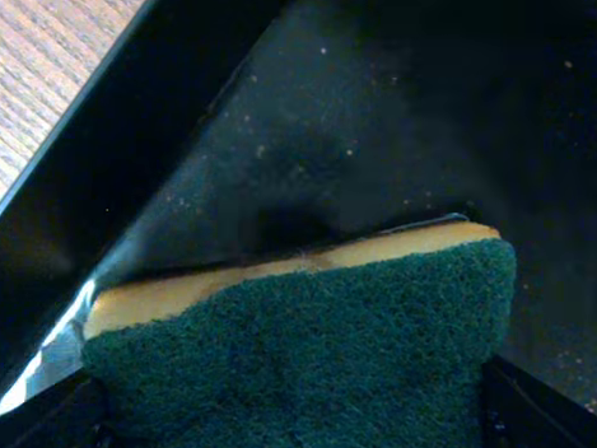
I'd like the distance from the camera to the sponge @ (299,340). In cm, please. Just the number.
7.7
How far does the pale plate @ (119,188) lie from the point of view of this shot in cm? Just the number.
can't see any pale plate
